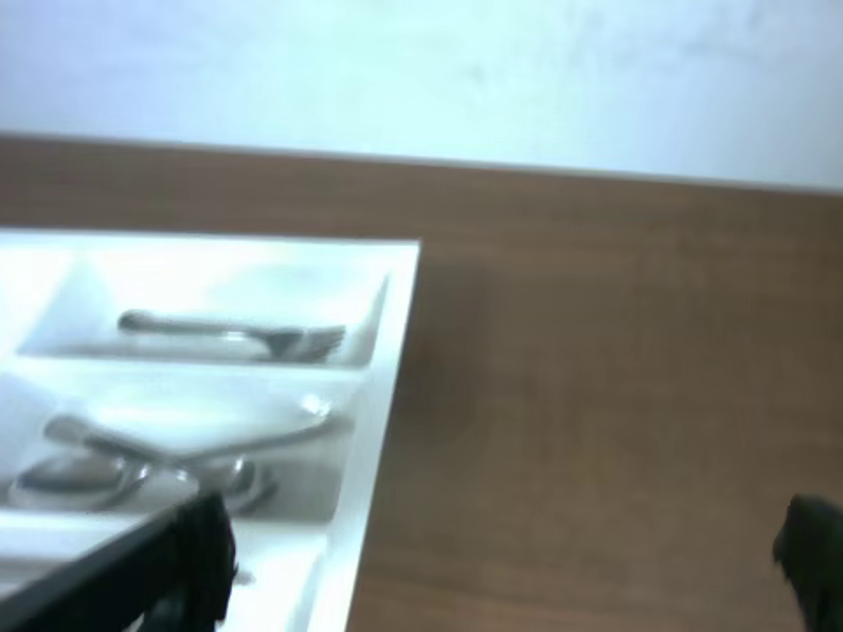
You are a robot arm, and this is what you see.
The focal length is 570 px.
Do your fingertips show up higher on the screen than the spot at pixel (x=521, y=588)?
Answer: yes
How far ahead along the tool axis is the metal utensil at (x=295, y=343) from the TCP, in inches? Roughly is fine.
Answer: 12 in
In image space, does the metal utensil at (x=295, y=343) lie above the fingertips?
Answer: yes
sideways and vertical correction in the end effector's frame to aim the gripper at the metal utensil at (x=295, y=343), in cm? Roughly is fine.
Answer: 16 cm to the left; 13 cm down
